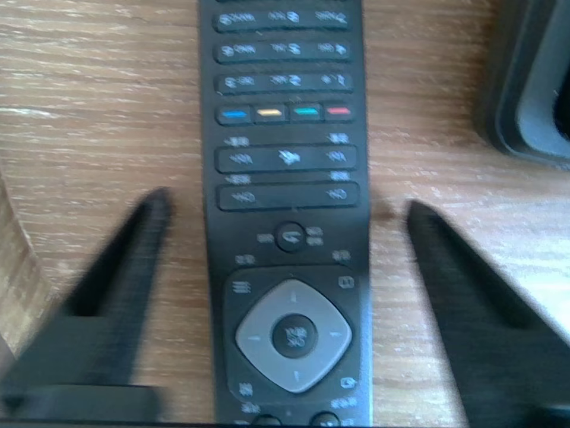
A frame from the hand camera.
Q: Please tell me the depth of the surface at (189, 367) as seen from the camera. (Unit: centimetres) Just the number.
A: 13.8
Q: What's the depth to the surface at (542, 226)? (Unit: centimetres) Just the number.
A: 14.5
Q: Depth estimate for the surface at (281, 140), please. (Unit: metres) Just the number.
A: 0.113
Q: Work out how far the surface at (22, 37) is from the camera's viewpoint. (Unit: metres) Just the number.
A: 0.129
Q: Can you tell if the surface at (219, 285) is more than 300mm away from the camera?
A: No.
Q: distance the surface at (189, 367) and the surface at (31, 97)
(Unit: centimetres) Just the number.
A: 11.2
